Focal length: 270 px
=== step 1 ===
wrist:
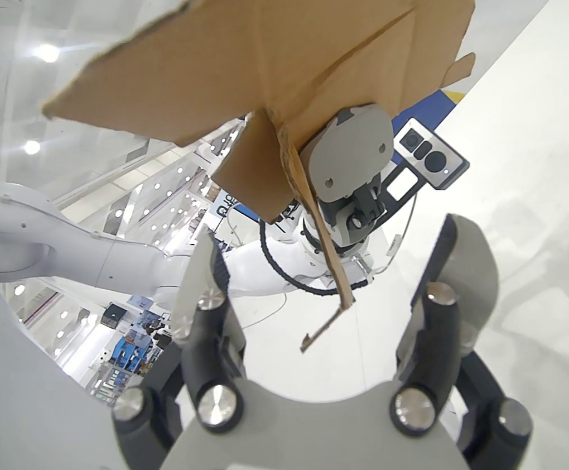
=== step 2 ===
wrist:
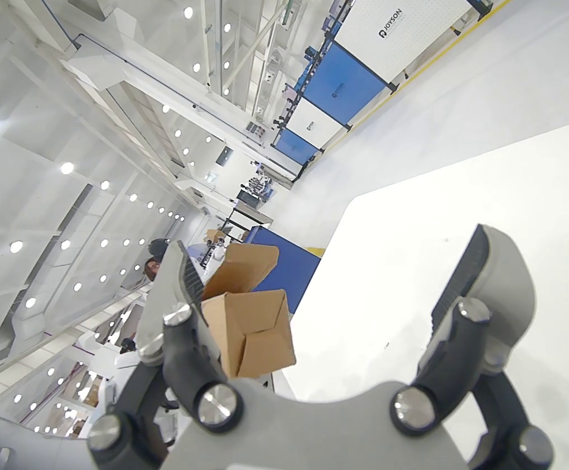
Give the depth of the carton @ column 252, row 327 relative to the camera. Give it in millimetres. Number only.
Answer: 282
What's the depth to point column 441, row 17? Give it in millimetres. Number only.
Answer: 2427
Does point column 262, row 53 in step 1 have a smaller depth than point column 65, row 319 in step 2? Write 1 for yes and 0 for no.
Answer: 1
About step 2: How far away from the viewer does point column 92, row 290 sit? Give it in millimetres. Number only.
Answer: 6409
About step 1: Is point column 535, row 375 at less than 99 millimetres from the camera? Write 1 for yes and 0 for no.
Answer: 0
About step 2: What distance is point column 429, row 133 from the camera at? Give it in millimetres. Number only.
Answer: 2075
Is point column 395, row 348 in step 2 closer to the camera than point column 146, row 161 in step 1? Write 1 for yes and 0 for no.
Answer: 1
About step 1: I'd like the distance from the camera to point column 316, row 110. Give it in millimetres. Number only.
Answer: 116
